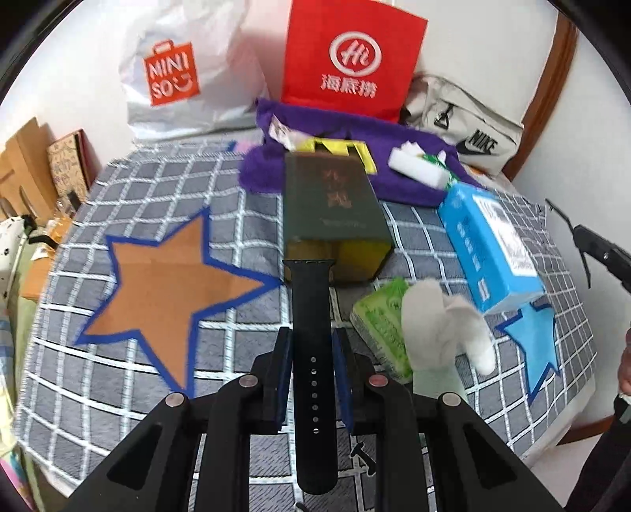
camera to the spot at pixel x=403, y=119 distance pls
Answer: 41.4 cm.
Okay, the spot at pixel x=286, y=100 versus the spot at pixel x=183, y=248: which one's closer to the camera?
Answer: The spot at pixel x=183, y=248.
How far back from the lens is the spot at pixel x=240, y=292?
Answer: 19.3 cm.
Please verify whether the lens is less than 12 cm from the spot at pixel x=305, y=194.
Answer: No.
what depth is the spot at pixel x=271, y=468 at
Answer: 12.4 cm.
